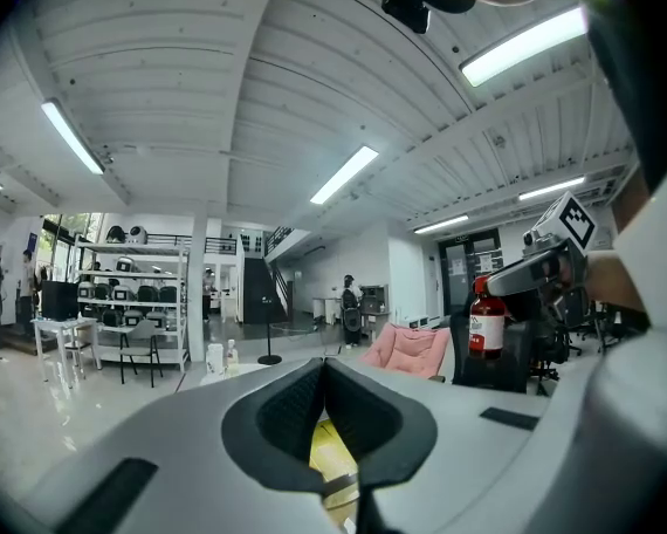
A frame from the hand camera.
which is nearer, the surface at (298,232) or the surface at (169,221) the surface at (298,232)
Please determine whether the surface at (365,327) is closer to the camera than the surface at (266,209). nope
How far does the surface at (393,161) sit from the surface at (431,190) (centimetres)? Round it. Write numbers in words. one hundred thirteen centimetres
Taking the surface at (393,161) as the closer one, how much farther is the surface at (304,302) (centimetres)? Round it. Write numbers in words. three hundred eighty-seven centimetres
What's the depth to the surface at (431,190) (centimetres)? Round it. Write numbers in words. two hundred eighty-four centimetres
